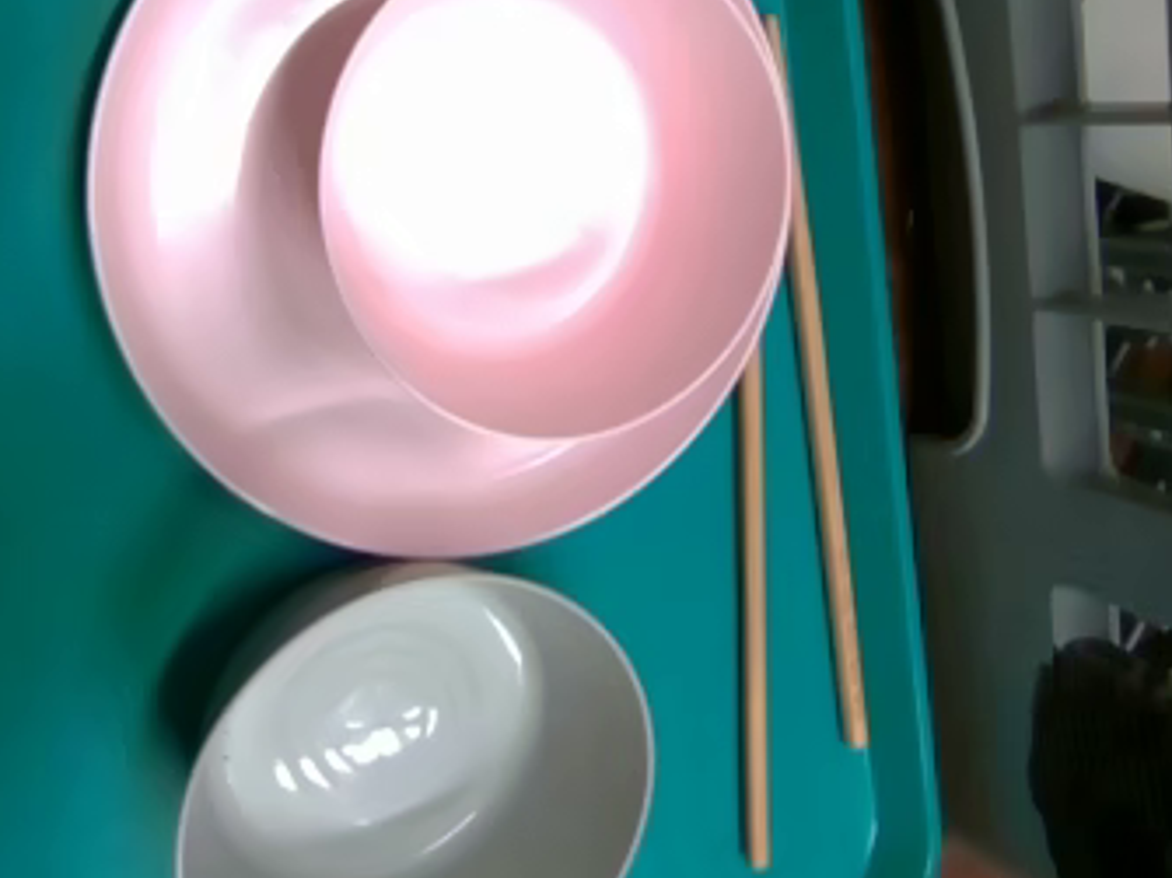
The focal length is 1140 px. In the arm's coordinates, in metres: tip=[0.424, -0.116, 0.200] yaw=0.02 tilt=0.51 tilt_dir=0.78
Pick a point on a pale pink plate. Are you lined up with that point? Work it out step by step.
Pale pink plate: pixel (278, 400)
Spot straight below the gripper: (193, 341)
Error right in the picture ~ 0.021 m
Error up in the picture ~ -0.015 m
Picture right, in the arm's axes = (cos(yaw), sin(yaw)) = (cos(0.02), sin(0.02)) = (1.000, 0.020)
Picture up, in the arm's axes = (-sin(yaw), cos(yaw)) = (-0.020, 1.000)
Move = error right * picture right + error up * picture up = 0.021 * (1.000, 0.020) + (-0.015) * (-0.020, 1.000) = (0.021, -0.015) m
Target = tip + move = (0.424, -0.116) + (0.021, -0.015) = (0.445, -0.131) m
Distance to move = sqrt(0.021**2 + (-0.015)**2) = 0.026 m
Lined up (within 0.02 m)? 0.026 >= 0.02, so no
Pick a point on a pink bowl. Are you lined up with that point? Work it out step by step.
Pink bowl: pixel (558, 117)
Spot straight below the gripper: (193, 341)
Error right in the picture ~ 0.095 m
Error up in the picture ~ 0.055 m
Picture right, in the arm's axes = (cos(yaw), sin(yaw)) = (cos(0.02), sin(0.02)) = (1.000, 0.020)
Picture up, in the arm's axes = (-sin(yaw), cos(yaw)) = (-0.020, 1.000)
Move = error right * picture right + error up * picture up = 0.095 * (1.000, 0.020) + 0.055 * (-0.020, 1.000) = (0.094, 0.057) m
Target = tip + move = (0.424, -0.116) + (0.094, 0.057) = (0.518, -0.059) m
Distance to move = sqrt(0.094**2 + 0.057**2) = 0.110 m
Lined up (within 0.02 m)? 0.110 >= 0.02, so no
